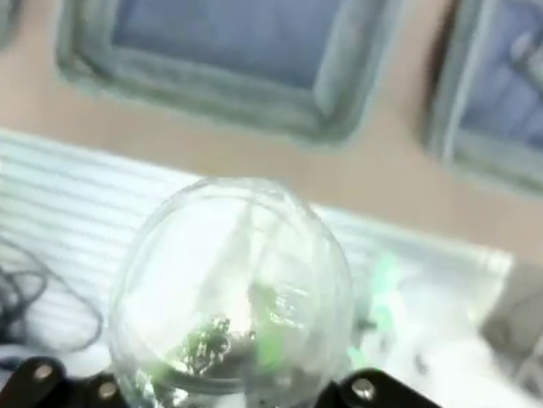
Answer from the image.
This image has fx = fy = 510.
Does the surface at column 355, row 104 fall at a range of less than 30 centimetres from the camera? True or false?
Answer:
False.
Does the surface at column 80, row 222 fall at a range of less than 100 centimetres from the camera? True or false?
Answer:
True.
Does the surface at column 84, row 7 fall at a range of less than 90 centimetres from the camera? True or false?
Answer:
True.
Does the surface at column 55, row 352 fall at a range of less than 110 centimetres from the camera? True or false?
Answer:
True.
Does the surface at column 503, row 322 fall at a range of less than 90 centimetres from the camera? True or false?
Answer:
False.
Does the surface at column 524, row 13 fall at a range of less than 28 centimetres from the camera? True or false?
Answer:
False.
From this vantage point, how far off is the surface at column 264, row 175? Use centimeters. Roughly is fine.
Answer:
About 54 centimetres.
